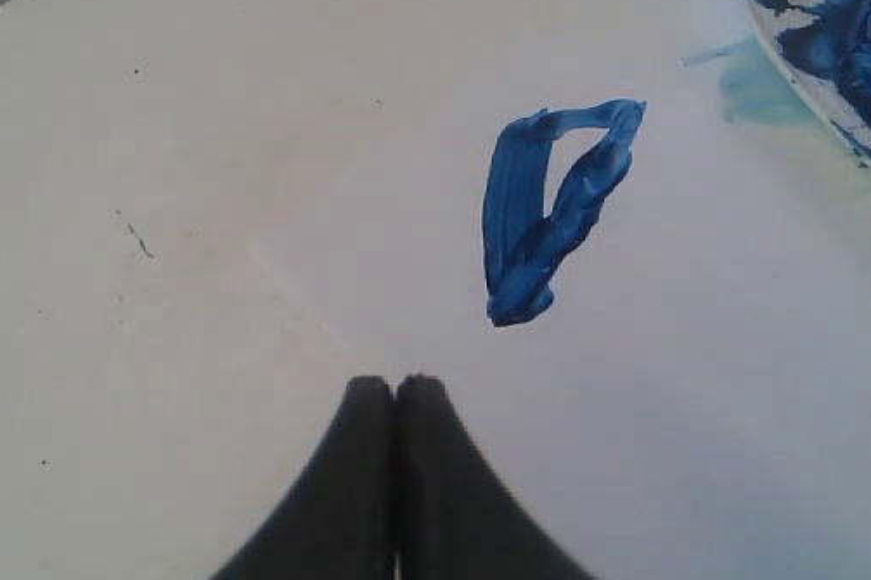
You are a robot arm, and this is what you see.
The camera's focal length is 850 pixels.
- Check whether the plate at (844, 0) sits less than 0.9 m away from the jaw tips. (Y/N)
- Y
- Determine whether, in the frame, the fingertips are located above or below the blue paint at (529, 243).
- Below
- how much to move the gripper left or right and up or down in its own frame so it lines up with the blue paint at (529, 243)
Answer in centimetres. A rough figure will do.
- Right 7 cm, down 8 cm
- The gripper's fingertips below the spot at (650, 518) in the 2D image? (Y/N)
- N
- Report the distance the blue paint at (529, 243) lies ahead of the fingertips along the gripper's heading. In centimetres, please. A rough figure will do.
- 26 cm
